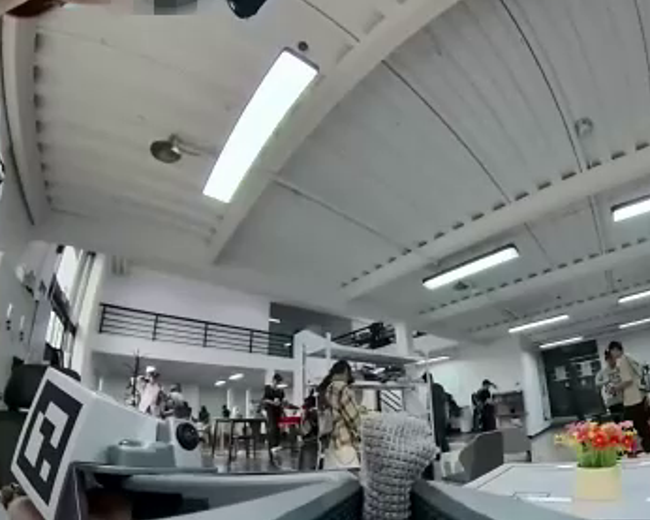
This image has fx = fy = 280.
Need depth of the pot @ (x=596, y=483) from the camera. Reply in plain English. Roughly 0.32 meters from the viewpoint.
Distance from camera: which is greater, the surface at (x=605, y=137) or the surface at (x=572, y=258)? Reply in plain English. Looks like the surface at (x=572, y=258).
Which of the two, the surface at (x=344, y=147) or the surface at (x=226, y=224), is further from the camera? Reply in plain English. The surface at (x=226, y=224) is more distant.
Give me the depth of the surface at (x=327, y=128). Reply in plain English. Close to 2.14 meters.
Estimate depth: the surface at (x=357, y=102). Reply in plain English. I'd estimate 1.94 meters.
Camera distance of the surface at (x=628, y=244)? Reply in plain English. Looks like 2.71 meters.
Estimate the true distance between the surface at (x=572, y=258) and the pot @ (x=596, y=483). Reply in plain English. Best guess: 4.18 meters.
